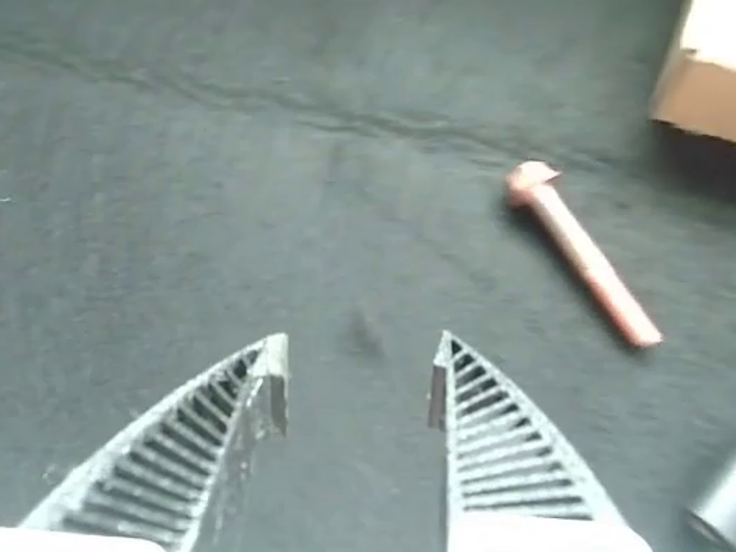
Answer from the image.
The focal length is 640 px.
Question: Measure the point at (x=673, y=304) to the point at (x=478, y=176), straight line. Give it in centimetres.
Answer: Roughly 8.0 centimetres.

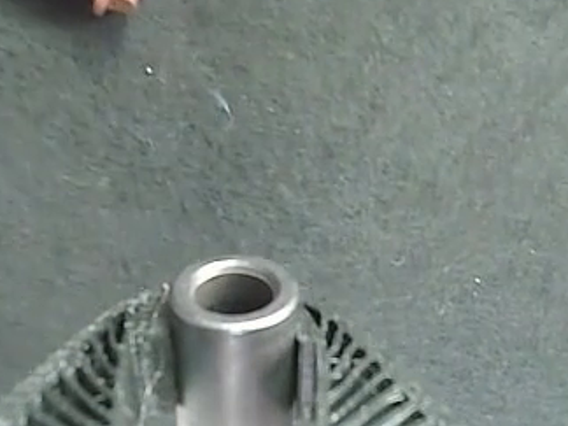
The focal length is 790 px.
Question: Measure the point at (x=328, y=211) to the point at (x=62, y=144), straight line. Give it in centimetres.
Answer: Roughly 7.4 centimetres.

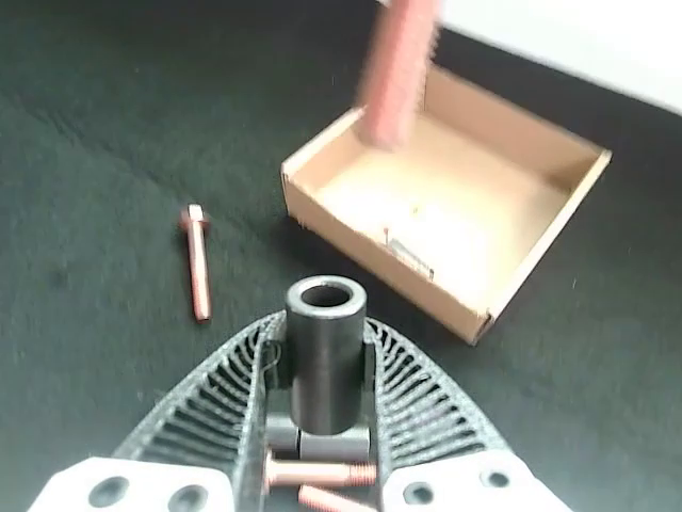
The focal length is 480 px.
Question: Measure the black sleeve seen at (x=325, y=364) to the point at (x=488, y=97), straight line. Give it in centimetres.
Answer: Roughly 29.1 centimetres.

